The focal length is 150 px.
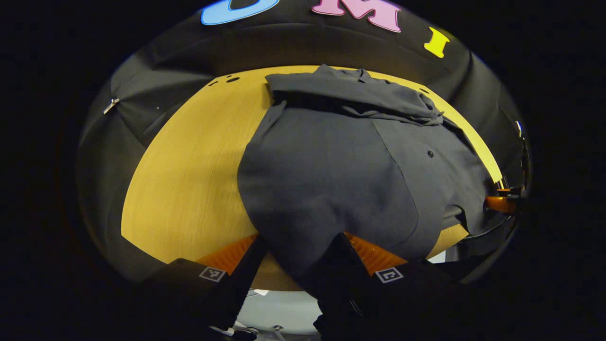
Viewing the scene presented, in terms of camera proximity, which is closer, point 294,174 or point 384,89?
point 294,174

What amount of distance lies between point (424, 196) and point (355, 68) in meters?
0.674

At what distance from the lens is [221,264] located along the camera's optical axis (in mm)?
76

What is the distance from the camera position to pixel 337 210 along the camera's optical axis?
0.464 ft

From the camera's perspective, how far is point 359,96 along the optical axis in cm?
20.6

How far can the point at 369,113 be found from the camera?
221 millimetres

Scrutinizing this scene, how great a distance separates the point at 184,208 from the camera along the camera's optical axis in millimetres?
147

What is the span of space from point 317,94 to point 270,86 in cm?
8.9

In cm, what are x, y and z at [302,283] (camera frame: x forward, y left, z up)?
(10.1, 0.0, -11.1)

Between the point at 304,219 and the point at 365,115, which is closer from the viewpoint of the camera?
the point at 304,219

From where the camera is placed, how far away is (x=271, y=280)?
10.6cm

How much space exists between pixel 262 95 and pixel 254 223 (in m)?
0.316

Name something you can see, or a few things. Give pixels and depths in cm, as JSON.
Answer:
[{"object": "yellow wooden counter", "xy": [189, 180], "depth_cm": 17.3}, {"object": "dark grey button-front shirt", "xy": [326, 166], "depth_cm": 17.4}]

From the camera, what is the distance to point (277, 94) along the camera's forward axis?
22.1 centimetres

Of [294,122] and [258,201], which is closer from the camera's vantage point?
[258,201]

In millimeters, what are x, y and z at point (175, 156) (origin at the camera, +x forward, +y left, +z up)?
(202, 229, 36)

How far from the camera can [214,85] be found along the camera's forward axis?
419mm

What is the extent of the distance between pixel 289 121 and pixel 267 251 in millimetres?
206
